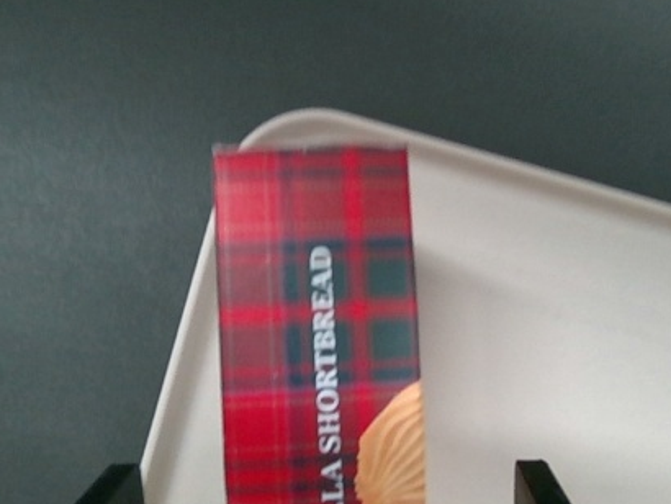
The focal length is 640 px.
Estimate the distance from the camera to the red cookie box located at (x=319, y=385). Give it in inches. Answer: 5.1 in from the camera.
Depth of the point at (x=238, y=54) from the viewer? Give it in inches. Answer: Roughly 9.6 in.
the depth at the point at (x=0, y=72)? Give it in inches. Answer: Close to 9.3 in.
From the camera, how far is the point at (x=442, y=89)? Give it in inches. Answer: I'd say 9.7 in.
